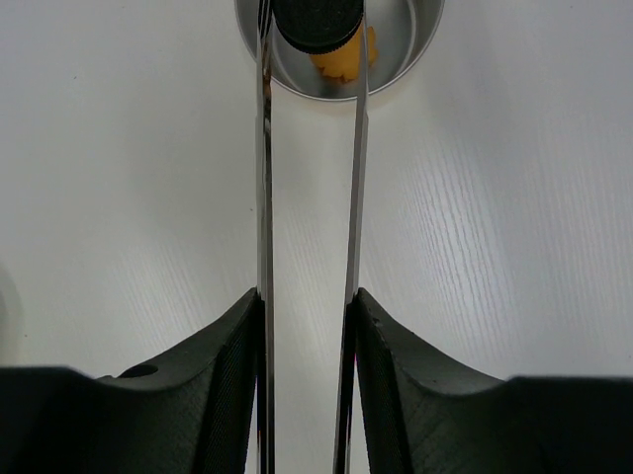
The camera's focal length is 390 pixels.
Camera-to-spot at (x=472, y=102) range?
27 centimetres
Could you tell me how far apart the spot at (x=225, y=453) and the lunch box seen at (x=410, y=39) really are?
27 centimetres
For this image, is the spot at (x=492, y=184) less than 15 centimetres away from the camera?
nope
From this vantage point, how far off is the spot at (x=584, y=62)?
26 centimetres
